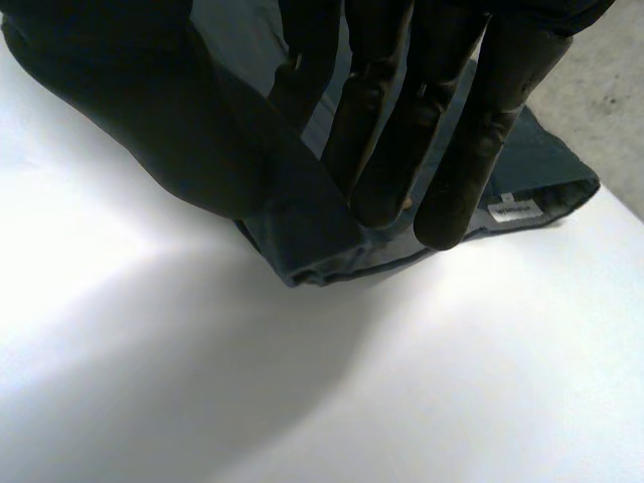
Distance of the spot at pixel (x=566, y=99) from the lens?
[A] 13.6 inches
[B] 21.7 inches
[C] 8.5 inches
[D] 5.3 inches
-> B
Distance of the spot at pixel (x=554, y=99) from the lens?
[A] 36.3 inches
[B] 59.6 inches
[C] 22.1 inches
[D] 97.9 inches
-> C
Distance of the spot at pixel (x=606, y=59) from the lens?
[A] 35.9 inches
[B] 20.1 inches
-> B
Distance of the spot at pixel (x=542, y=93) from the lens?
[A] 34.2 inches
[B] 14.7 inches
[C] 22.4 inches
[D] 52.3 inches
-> C
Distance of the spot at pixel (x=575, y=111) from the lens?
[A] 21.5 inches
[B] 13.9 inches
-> A
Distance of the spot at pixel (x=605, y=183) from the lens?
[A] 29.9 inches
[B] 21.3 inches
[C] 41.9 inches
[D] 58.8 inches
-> B
